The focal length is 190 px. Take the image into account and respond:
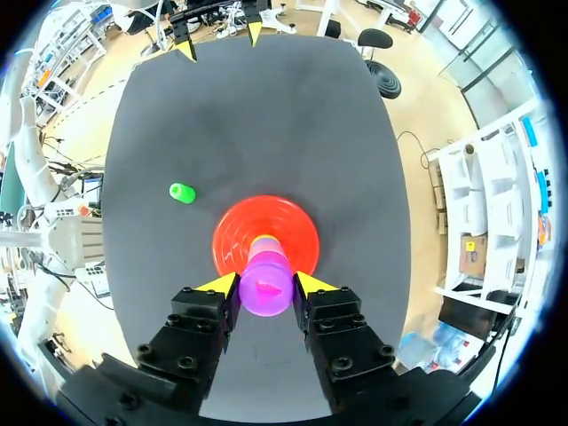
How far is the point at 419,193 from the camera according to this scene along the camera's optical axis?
43.39 inches

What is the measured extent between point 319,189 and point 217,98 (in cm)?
27.4

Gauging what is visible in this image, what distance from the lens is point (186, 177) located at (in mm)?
312

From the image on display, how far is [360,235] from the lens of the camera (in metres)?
0.305

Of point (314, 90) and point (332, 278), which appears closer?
point (332, 278)

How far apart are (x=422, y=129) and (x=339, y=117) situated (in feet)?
5.034

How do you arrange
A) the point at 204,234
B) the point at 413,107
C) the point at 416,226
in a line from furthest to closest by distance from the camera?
the point at 413,107 → the point at 416,226 → the point at 204,234

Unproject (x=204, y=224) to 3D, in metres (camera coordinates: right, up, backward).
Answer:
(-0.117, -0.030, -0.305)

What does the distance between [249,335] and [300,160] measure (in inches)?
13.10

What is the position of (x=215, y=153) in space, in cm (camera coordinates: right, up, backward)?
(-10.4, 9.6, -31.7)

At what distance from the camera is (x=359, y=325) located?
0.212ft

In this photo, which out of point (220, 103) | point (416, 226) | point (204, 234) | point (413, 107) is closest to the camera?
point (204, 234)

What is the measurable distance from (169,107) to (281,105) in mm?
248

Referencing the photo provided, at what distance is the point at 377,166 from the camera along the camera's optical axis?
31.6cm

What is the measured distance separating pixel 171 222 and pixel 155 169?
0.368 ft

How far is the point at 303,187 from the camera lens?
12.29 inches

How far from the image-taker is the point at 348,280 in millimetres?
297

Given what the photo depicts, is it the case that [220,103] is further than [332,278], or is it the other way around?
[220,103]

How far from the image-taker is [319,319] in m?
0.072

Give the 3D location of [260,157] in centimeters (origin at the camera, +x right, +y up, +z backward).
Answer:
(-2.2, 8.6, -31.7)

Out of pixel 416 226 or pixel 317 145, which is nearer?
pixel 317 145

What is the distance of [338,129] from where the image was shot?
0.323 m

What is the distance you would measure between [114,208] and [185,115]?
0.257 metres
